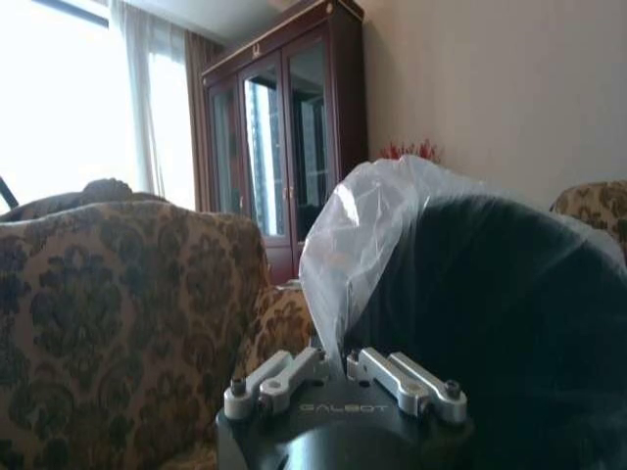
In camera coordinates, pixel column 559, row 53 has a depth of 174 cm.
The direct distance between the trash bin at column 490, row 294 and pixel column 520, row 111 works out to 202 cm.
In this image, the depth of the trash bin at column 490, row 294 is roughly 24 cm.
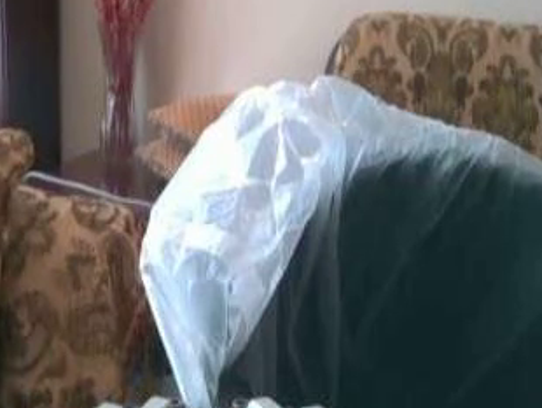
In camera coordinates, pixel column 200, row 258 has a depth of 19 cm.
The direct distance between the white bag liner at column 243, row 214 and pixel column 6, row 72 works out to 201 cm.
In this image, the depth of the white bag liner at column 243, row 214 is roughly 20 cm.
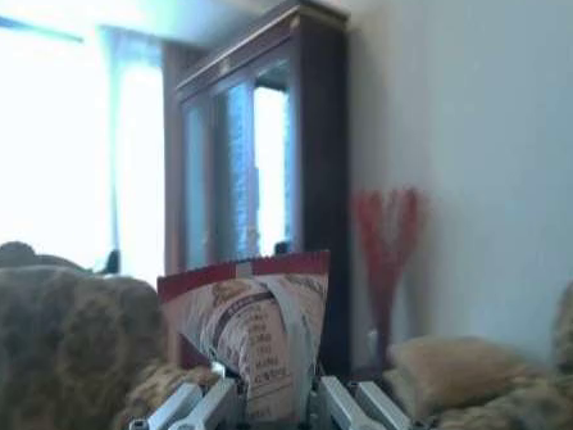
In camera coordinates, pixel column 496, row 111 has a depth of 200 cm.
The direct distance between pixel column 398, row 325 and pixel column 157, row 49 works out to 268 cm.
In this image, the depth of pixel column 442, row 204 is roughly 218 cm.
